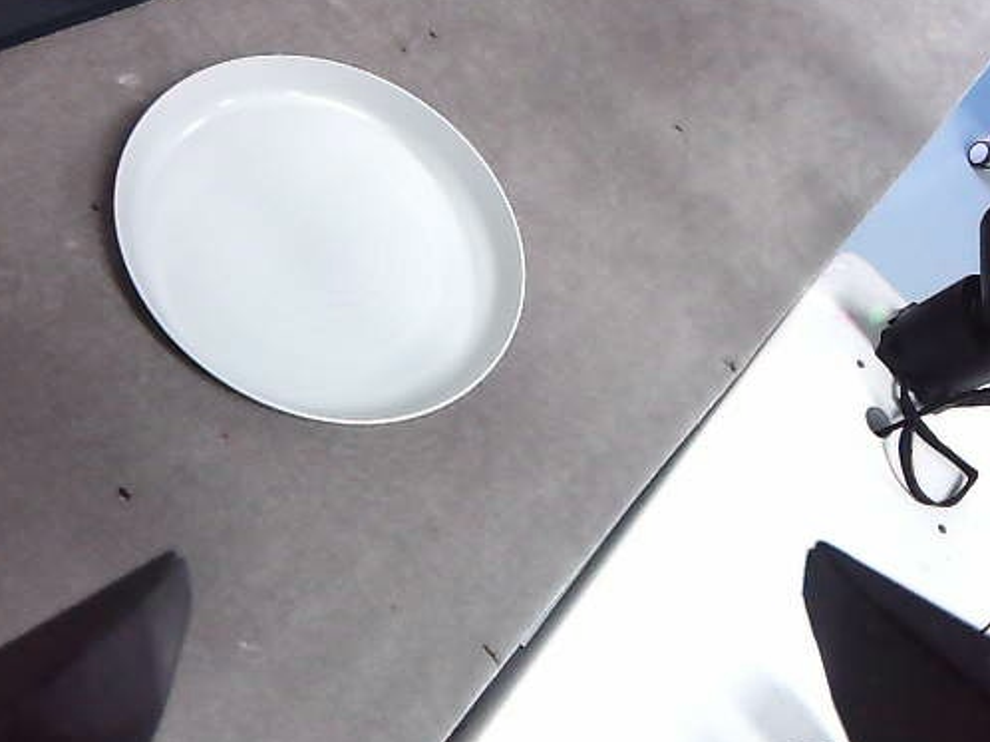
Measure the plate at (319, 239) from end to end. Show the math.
Real size: about 18.9 cm
Endpoints: (127, 143), (511, 335)
Size in pixels = sqrt((511 - 127)^2 + (335 - 143)^2) = 429 px
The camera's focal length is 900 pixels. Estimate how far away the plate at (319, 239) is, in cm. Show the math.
Distance = focal length * real size / size in pixels = 900 * 18.9 / 429 = 39.7 cm
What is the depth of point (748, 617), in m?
0.446
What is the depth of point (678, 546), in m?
0.445
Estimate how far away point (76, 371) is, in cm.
35.0
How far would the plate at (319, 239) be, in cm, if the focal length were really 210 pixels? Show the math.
Distance = focal length * real size / size in pixels = 210 * 18.9 / 429 = 9.3 cm
